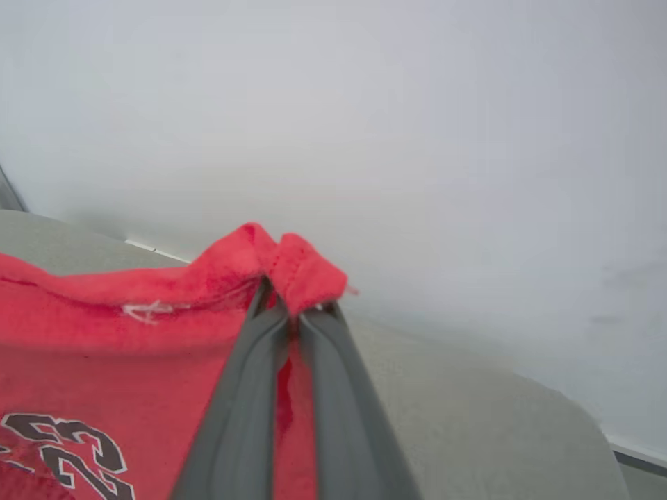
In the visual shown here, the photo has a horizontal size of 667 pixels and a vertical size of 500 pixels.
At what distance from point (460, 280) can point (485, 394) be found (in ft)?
0.664

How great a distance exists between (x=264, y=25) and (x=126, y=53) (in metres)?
0.252

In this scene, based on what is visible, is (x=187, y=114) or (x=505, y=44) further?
(x=187, y=114)

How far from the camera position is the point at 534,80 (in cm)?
41.0

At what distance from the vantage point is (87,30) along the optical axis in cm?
48.9

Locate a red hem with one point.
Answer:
(235, 267)

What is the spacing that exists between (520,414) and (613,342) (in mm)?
288

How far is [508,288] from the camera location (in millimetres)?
594

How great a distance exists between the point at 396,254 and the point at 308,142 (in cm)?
24.4

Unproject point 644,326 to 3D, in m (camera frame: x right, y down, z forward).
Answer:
(0.488, 0.121, 0.575)

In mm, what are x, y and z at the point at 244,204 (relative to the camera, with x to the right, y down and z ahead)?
(-168, -87, 625)

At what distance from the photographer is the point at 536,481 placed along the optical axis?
38.3 cm

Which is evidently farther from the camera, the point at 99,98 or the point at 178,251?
the point at 178,251

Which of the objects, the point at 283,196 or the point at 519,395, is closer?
the point at 519,395

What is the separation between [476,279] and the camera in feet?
1.969

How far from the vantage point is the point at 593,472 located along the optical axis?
0.411m

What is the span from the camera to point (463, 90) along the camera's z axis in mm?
433

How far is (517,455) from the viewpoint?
0.401 metres
